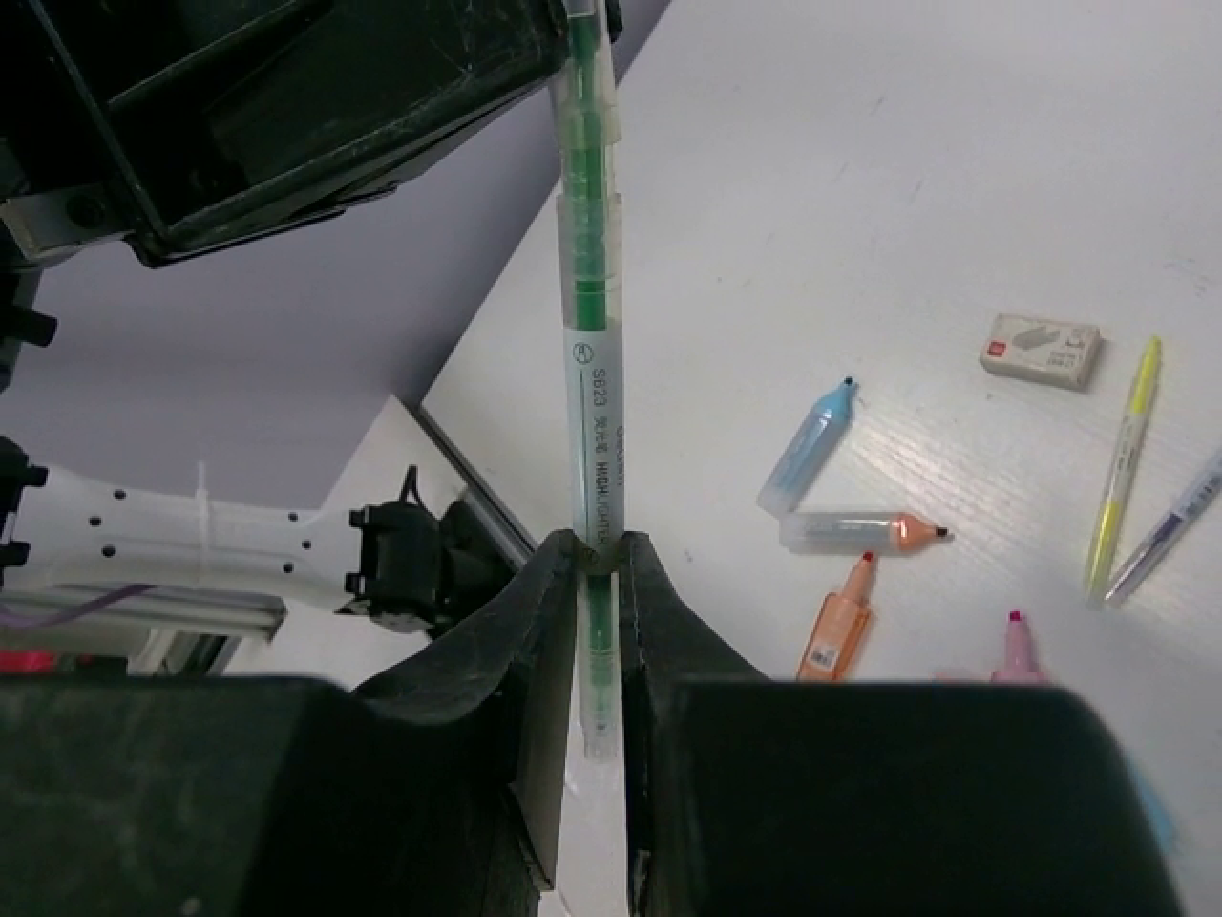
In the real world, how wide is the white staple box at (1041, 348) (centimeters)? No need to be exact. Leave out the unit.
4

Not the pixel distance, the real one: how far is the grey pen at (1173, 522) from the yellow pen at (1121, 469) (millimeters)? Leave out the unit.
35

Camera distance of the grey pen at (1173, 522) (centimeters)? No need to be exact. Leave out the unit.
36

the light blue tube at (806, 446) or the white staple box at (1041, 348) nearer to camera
white staple box

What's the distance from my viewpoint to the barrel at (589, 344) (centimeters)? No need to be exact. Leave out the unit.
12

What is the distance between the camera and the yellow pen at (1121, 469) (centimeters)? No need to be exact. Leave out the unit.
38

